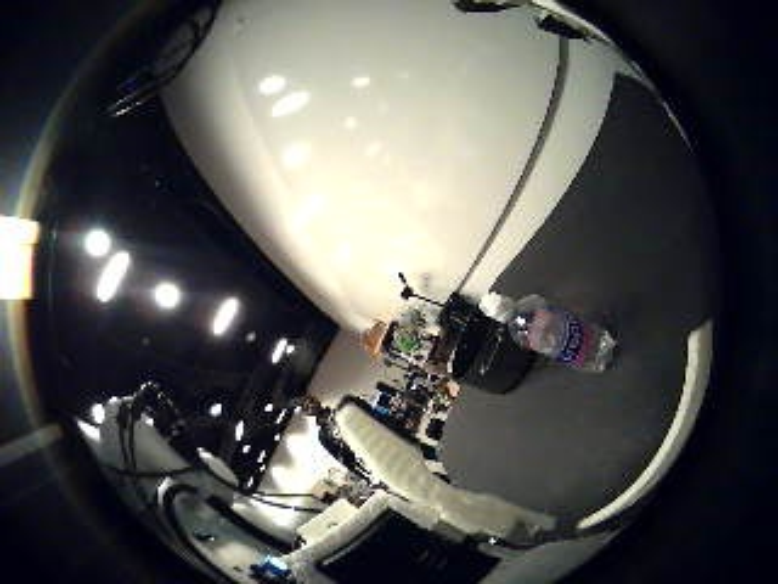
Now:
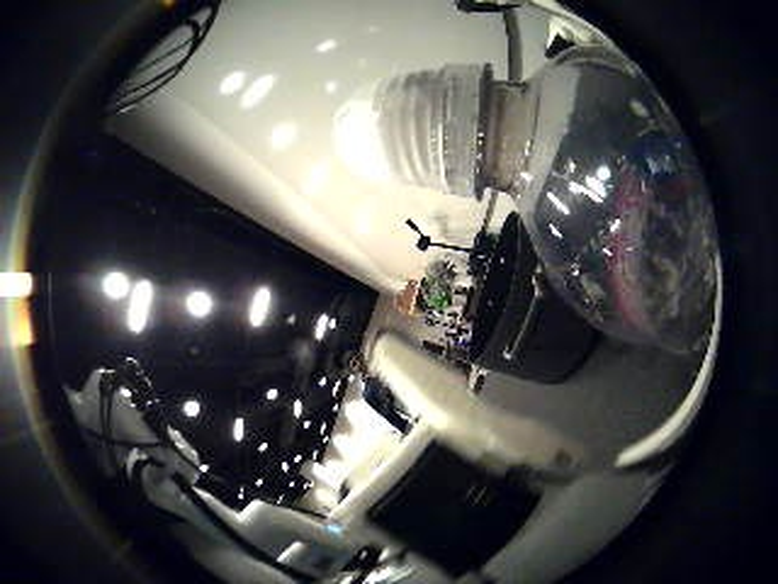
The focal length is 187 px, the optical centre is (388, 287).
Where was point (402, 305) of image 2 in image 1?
[368, 343]
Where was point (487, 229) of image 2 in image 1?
[461, 290]
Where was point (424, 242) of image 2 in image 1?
[407, 292]
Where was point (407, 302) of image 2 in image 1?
[373, 341]
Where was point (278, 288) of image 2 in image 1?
[245, 301]
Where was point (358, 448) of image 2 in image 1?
[298, 482]
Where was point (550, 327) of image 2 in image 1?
[505, 357]
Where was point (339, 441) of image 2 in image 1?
[277, 472]
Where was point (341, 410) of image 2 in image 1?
[282, 440]
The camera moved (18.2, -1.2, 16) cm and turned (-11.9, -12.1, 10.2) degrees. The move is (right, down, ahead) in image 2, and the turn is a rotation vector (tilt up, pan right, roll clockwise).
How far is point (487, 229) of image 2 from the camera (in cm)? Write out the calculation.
Same point in image 1: (461, 290)
Lens distortion: too large to triangulate
Depth by eye ~ 91.6 cm
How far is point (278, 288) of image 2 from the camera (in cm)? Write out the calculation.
Same point in image 1: (245, 301)
Lens distortion: too large to triangulate
Depth by eye ~ 319.5 cm
